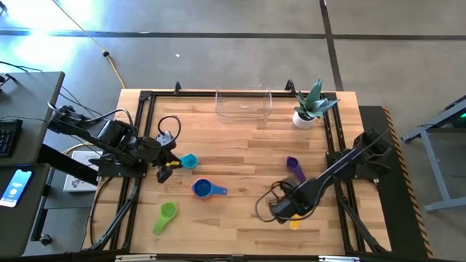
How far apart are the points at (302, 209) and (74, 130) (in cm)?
77.7
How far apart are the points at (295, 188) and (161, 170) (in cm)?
40.6
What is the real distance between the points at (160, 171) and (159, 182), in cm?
3.2
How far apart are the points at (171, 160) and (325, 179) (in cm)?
46.6
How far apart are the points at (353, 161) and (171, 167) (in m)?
0.521
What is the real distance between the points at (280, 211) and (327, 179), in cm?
16.8
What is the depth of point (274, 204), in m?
0.826
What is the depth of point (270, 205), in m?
0.828
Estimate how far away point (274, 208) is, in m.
0.727
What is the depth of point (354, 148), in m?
0.637
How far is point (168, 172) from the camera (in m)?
0.678
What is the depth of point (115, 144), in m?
0.627
